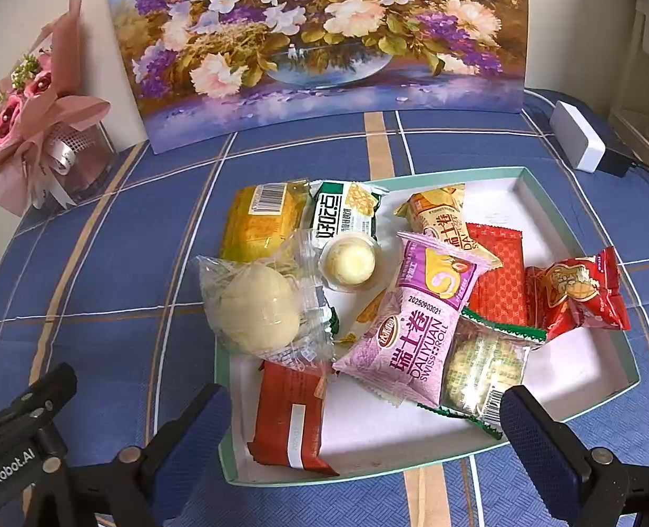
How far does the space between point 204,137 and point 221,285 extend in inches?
14.42

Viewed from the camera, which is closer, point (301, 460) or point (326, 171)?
point (301, 460)

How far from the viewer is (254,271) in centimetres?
19.1

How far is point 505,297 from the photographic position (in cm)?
21.3

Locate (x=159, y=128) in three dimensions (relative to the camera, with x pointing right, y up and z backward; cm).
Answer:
(-27.6, 22.5, -45.2)

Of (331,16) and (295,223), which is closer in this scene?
(295,223)

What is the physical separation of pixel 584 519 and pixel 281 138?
0.461 meters

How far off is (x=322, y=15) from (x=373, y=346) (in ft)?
1.339

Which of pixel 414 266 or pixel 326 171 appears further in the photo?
pixel 326 171

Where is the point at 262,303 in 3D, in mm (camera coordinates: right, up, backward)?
(-36, -22, -180)

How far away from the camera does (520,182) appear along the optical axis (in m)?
0.282

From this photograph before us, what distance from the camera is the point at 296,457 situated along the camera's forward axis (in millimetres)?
168

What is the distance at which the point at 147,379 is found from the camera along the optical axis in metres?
0.243

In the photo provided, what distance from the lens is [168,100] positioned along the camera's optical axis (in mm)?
420

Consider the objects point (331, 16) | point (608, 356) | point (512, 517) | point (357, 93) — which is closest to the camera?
point (512, 517)

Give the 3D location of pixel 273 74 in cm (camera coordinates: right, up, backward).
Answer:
(-7.8, 26.6, -39.7)

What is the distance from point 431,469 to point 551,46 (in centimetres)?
65.3

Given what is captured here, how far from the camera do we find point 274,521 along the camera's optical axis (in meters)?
0.163

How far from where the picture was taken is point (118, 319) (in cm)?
29.0

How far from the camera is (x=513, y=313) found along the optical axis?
204mm

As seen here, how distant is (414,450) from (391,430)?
0.021 meters

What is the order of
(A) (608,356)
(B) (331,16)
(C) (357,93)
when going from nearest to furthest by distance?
(A) (608,356) → (B) (331,16) → (C) (357,93)

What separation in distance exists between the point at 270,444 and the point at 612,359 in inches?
10.18
